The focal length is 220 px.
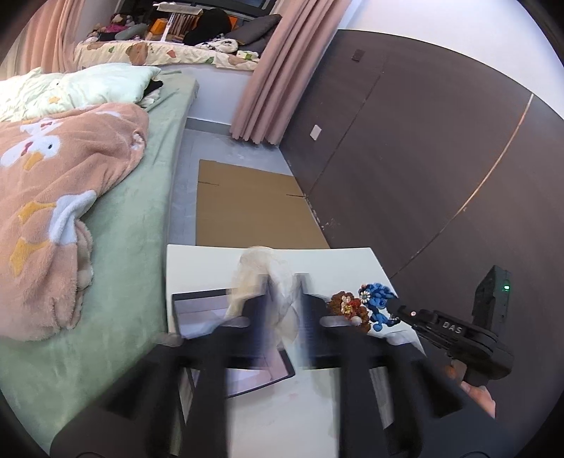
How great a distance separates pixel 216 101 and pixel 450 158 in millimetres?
1561

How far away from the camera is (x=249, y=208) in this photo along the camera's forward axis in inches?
44.99

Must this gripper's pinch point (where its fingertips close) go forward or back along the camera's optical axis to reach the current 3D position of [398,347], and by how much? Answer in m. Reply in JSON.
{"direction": "back", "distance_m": 0.063}

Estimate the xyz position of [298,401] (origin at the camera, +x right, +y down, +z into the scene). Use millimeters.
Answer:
(21, 226, 211)

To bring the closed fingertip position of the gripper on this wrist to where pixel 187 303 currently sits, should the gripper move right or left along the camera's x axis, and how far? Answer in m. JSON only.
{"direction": "left", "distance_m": 0.105}

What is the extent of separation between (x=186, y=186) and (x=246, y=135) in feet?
2.39

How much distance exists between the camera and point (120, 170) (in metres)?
0.33

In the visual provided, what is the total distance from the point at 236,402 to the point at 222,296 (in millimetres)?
134

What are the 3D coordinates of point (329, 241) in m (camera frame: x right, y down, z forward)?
(0.261, 0.088, 1.190)

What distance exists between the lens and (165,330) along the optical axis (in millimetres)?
226

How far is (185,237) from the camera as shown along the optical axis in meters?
0.85

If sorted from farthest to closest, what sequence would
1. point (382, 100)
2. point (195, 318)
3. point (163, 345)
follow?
point (382, 100) > point (195, 318) > point (163, 345)

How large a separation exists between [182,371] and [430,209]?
86.2 cm

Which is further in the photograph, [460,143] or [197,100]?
[197,100]

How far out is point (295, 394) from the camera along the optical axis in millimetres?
218

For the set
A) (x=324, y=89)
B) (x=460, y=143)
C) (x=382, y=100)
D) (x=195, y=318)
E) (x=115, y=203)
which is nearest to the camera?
(x=195, y=318)

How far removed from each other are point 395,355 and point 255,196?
120.6 centimetres

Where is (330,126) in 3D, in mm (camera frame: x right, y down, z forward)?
(300, -621, 1233)

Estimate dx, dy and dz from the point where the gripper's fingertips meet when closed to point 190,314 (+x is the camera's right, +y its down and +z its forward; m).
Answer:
(-0.106, 0.069, 0.092)

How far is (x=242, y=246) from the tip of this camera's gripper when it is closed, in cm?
84.1

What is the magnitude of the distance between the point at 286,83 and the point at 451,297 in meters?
1.59

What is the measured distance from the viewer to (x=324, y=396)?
8.89 inches

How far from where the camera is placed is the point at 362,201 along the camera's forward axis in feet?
3.25

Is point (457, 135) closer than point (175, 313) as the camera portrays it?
No

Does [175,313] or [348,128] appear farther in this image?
[348,128]

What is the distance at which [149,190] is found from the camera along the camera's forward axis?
0.36 meters

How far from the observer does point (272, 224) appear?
112.4cm
